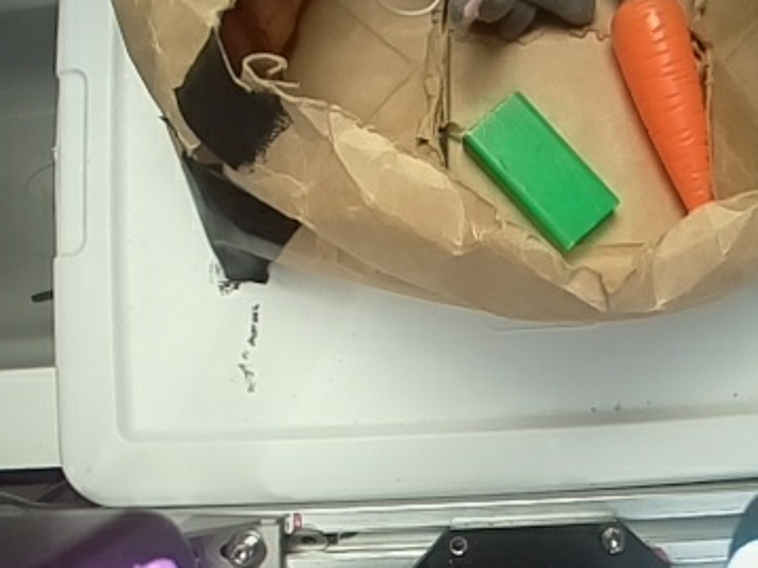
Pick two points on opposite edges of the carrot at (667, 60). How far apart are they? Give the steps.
True size: about 2.9 cm
Endpoints: (620, 76), (694, 51)
Size in pixels = sqrt((694 - 620)^2 + (76 - 51)^2) = 78 px
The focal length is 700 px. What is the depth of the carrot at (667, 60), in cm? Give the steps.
Depth = focal length * true size / size in pixels = 700 * 2.9 / 78 = 26.0 cm
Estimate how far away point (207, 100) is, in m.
0.18
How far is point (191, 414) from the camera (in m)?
0.29
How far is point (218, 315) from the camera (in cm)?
29.5
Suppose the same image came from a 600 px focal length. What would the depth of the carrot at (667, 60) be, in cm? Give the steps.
Depth = focal length * true size / size in pixels = 600 * 2.9 / 78 = 22.3 cm
